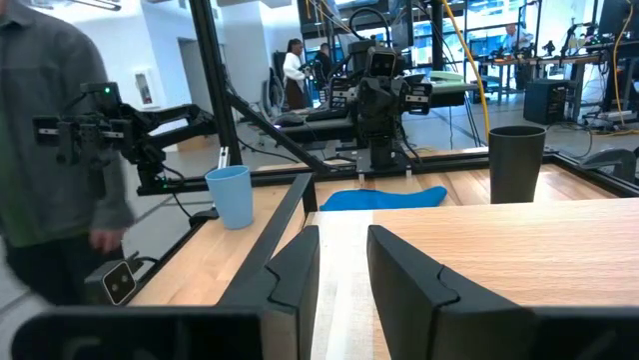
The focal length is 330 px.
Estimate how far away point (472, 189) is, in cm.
63.5
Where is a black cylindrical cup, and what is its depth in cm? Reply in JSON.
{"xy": [515, 141], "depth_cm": 48.6}
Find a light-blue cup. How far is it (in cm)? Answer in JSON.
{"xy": [230, 179], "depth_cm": 55.4}
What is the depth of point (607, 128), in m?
3.932
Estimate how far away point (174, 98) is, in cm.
553.7
